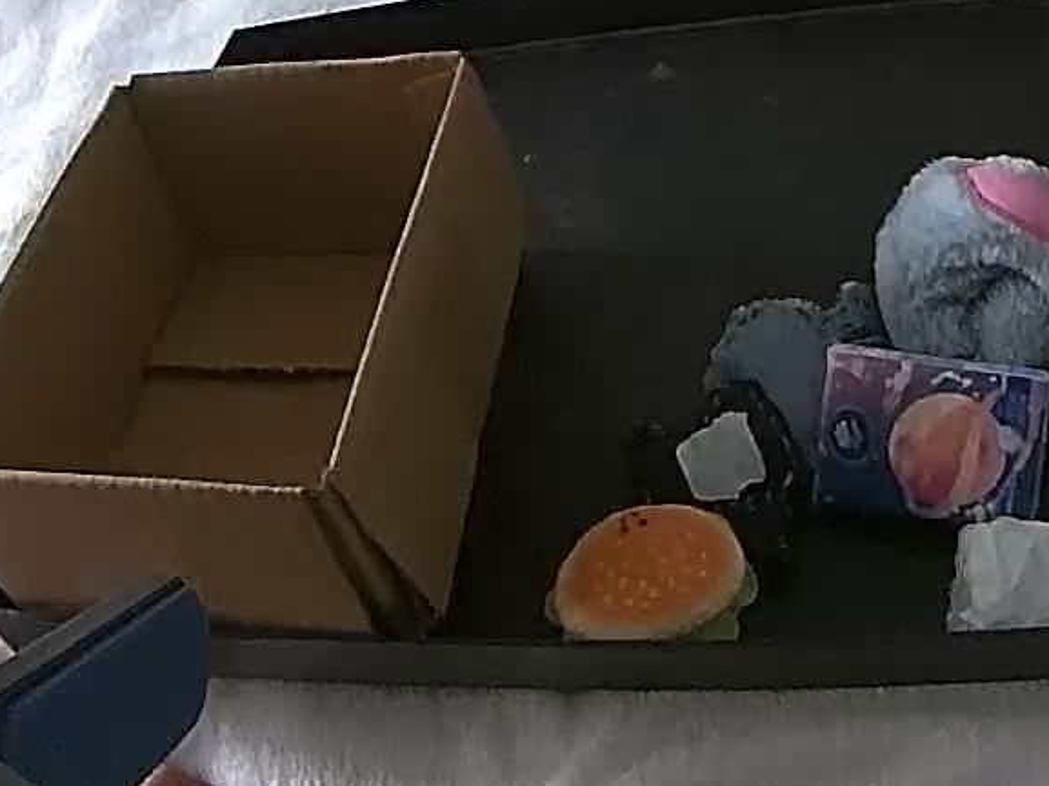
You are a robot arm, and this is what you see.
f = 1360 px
Looking at the burger-like plush seen at (649,570), how wide is it in cm? Number only.
5.7
between the burger-like plush seen at (649,570) and the cardboard box seen at (224,372) which is further from camera
cardboard box
What's the z-distance of the black tray seen at (719,126) from the camera in cm? Number only.
57.4
Distance from the black tray seen at (719,126) to the cardboard box seen at (224,372) in cm? Number only.
22.8
